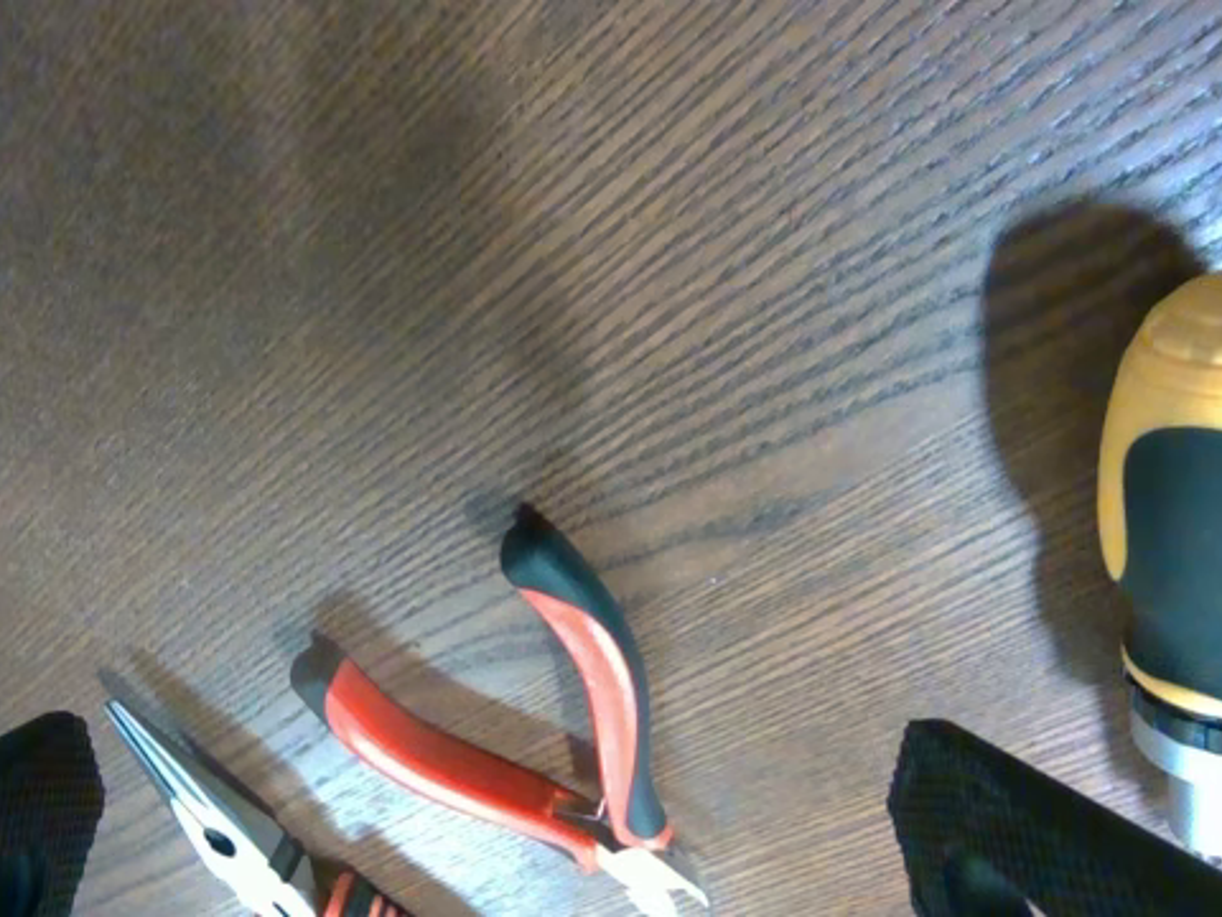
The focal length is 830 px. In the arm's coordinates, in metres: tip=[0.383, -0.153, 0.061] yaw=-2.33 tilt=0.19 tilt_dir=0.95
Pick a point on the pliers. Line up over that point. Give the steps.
Pliers: at (426, 760)
Spot straight below the gripper: (565, 481)
Error right in the image ≈ -0.027 m
Error up in the image ≈ -0.069 m
Image right, in the arm's axes = (cos(yaw), sin(yaw)) = (cos(-2.33), sin(-2.33)) = (-0.688, -0.725)
Image up, in the arm's axes = (-sin(yaw), cos(yaw)) = (0.725, -0.688)
Move = error right × image right + error up × image up = -0.027 × (-0.688, -0.725) + (-0.069) × (0.725, -0.688) = (-0.031, 0.067) m
Goal = tip + move = (0.383, -0.153) + (-0.031, 0.067) = (0.352, -0.086) m
Length of the move = √((-0.031)² + 0.067²) = 0.074 m
Lined up before the move (within 0.02 m)? 0.074 ≥ 0.02, so no
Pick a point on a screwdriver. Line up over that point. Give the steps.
Screwdriver: at (1205, 520)
Spot straight below the gripper: (565, 481)
Error right in the image ≈ 0.090 m
Error up in the image ≈ 0.017 m (as if seen from straight overhead; perspective puts the point's pixel below the landing spot)
Image right, in the arm's axes = (cos(yaw), sin(yaw)) = (cos(-2.33), sin(-2.33)) = (-0.688, -0.725)
Image up, in the arm's axes = (-sin(yaw), cos(yaw)) = (0.725, -0.688)
Move = error right × image right + error up × image up = 0.090 × (-0.688, -0.725) + 0.017 × (0.725, -0.688) = (-0.050, -0.077) m
Goal = tip + move = (0.383, -0.153) + (-0.050, -0.077) = (0.333, -0.230) m
Length of the move = √((-0.050)² + (-0.077)²) = 0.092 m
Lined up before the move (within 0.02 m)? 0.092 ≥ 0.02, so no
